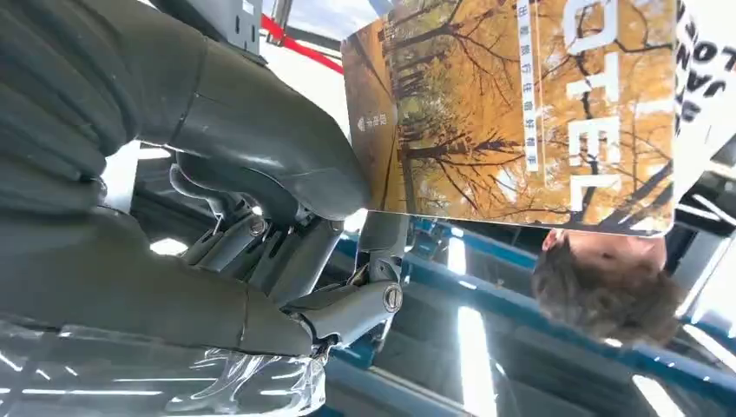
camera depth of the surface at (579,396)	298.6 cm
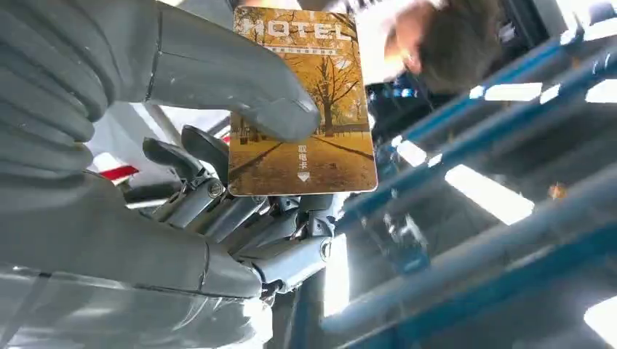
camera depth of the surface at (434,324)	224.3 cm
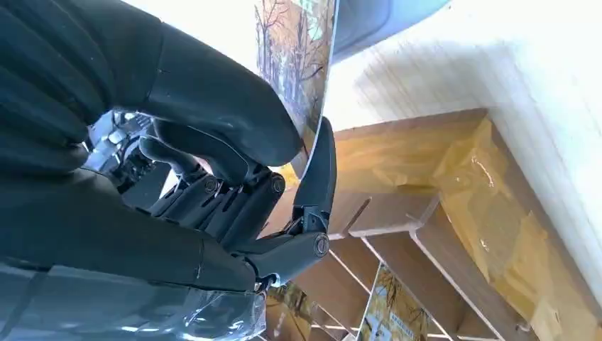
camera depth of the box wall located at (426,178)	13.7 cm
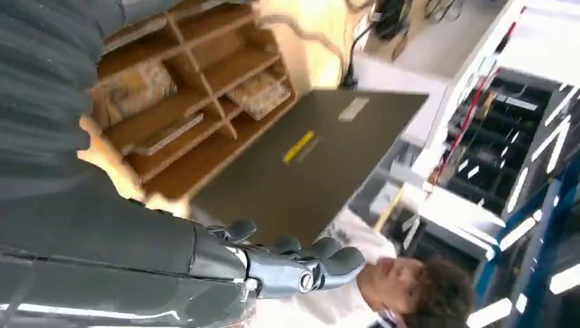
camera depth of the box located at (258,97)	33.8 cm
